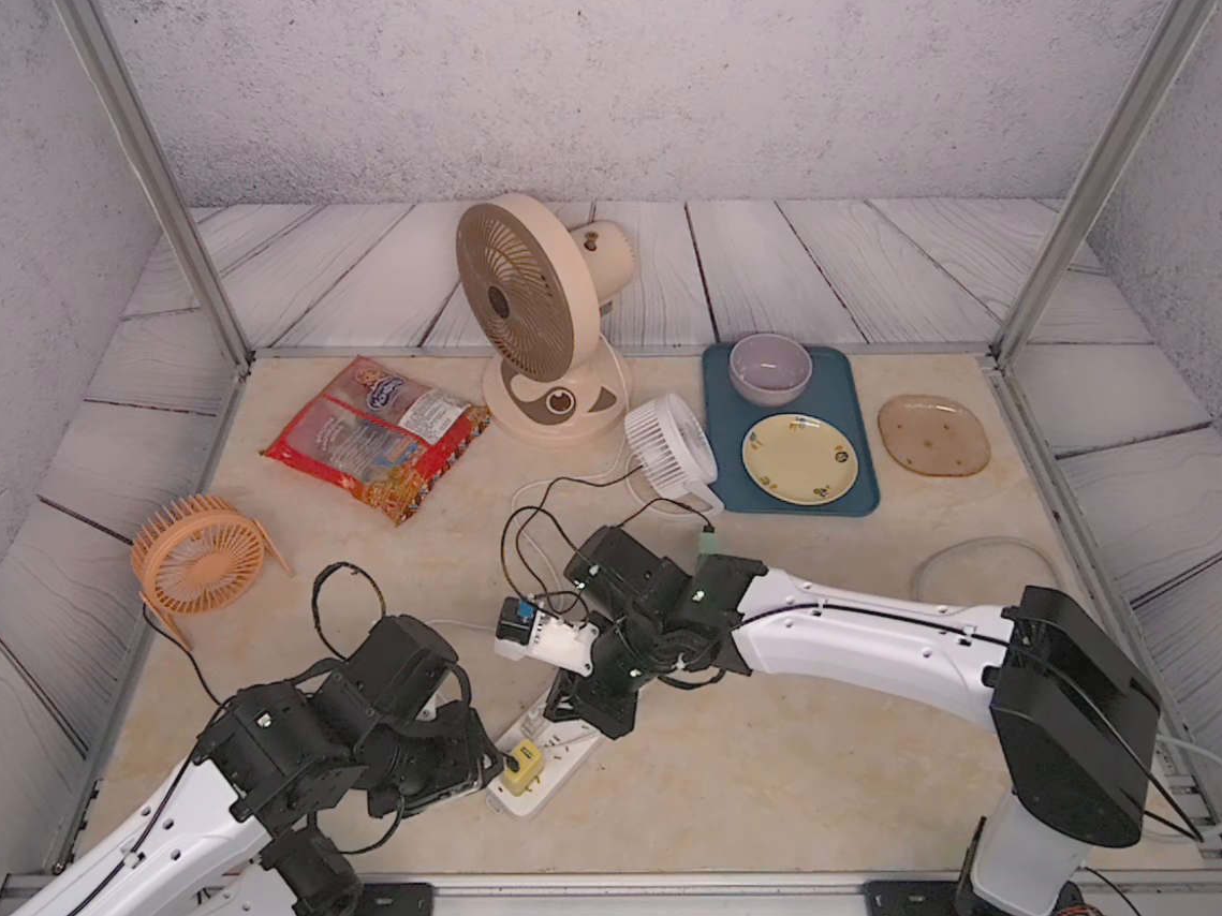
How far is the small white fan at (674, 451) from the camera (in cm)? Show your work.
True size ≈ 14.7 cm
Opposite edges: (648, 398), (701, 504)
Apparent size = sqrt((701 - 648)^2 + (504 - 398)^2) = 119 px
Focal length ≈ 810 px
Distance from the camera = focal length * true size / apparent size = 810 * 14.7 / 119 = 100.1 cm
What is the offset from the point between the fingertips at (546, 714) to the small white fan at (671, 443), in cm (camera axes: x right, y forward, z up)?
14.1, 18.4, 25.5
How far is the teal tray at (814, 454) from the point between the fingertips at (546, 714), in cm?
52.4
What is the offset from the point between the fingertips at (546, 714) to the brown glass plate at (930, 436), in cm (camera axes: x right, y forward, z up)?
52.2, 34.6, 25.8
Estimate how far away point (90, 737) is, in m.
0.901
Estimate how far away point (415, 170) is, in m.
1.046
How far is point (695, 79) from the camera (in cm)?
95.7
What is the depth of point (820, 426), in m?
1.113
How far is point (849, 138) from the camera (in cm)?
101.3
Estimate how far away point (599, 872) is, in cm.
78.1
